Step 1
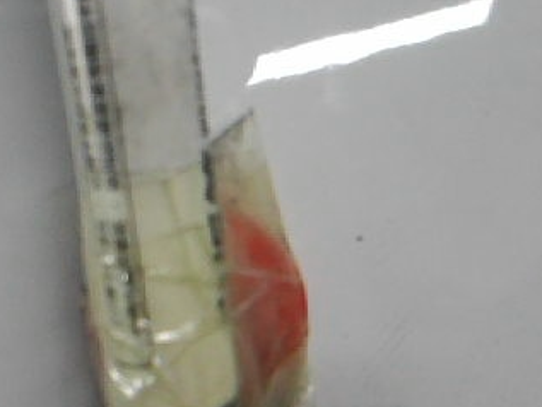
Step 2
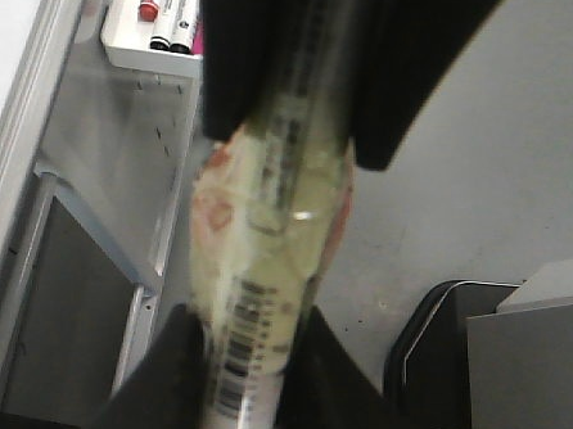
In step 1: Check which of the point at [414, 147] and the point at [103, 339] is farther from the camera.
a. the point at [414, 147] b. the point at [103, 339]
a

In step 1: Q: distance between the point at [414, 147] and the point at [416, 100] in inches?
0.3 in.

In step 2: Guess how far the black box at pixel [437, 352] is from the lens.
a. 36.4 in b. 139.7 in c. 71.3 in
a

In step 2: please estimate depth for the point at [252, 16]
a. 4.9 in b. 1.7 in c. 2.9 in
c

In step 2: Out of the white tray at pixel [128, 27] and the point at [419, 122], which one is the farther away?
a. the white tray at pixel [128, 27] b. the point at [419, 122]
b

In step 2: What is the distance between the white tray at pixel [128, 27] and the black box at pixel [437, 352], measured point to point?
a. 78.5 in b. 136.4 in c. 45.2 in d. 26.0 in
d

